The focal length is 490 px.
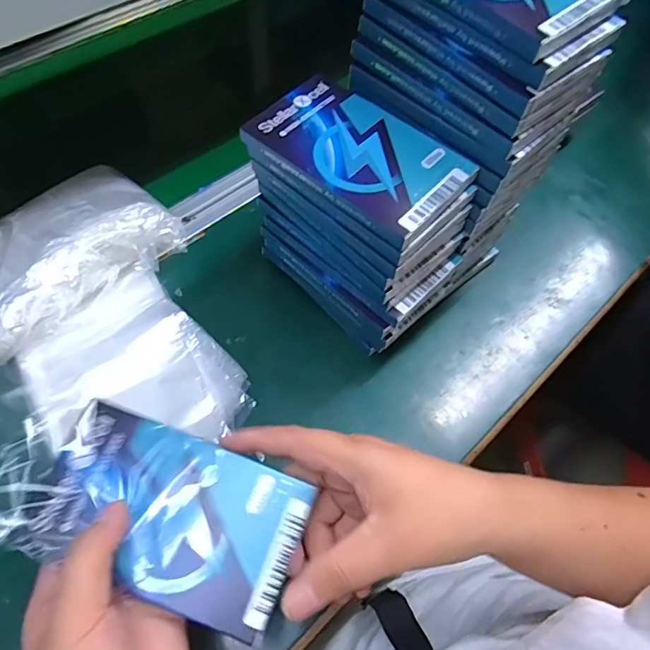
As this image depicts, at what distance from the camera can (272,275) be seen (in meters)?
0.42

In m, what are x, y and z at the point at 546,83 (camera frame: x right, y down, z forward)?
(0.119, -0.129, 0.263)

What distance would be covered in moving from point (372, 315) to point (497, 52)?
0.17m

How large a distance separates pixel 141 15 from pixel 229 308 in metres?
0.46

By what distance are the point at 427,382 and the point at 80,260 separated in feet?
0.92

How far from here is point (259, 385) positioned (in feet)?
1.21

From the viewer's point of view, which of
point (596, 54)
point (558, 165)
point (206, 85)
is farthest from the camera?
point (206, 85)

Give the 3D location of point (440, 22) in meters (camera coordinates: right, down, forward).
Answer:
(0.068, -0.177, 0.288)

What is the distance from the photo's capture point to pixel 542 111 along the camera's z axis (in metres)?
0.29

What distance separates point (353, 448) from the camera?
251 mm

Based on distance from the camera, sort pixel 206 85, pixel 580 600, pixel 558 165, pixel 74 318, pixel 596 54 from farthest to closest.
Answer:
pixel 206 85 → pixel 558 165 → pixel 74 318 → pixel 596 54 → pixel 580 600

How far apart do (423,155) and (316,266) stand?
109 millimetres

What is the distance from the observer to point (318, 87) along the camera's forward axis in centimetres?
33.5

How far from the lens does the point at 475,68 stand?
0.28m

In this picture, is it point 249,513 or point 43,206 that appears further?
point 43,206

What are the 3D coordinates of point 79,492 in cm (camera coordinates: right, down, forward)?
(-12.6, 8.6, 25.2)

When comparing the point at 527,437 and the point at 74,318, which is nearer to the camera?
the point at 74,318

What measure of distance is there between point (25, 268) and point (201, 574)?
0.26 meters

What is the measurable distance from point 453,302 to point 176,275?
23.6 cm

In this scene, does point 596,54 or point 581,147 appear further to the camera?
point 581,147

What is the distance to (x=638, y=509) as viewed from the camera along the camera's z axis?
0.28 m

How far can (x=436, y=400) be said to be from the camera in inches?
14.61

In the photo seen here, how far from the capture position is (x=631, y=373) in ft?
1.93
